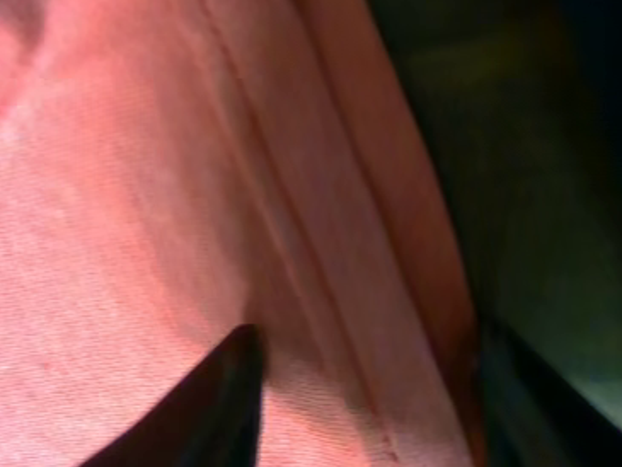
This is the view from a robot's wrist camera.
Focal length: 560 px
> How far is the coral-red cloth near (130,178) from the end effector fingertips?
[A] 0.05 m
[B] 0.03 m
[A]
